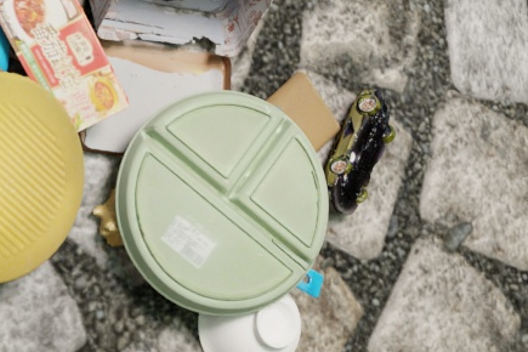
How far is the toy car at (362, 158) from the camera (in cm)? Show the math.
Edge pixels: (383, 93), (331, 207)
Real size ≈ 14.4 cm
Apparent size = √((383 − 331)² + (207 − 93)²) = 125 px
Focal length ≈ 1110 px
Distance = focal length × real size / apparent size = 1110 × 14.4 / 125 = 127.9 cm
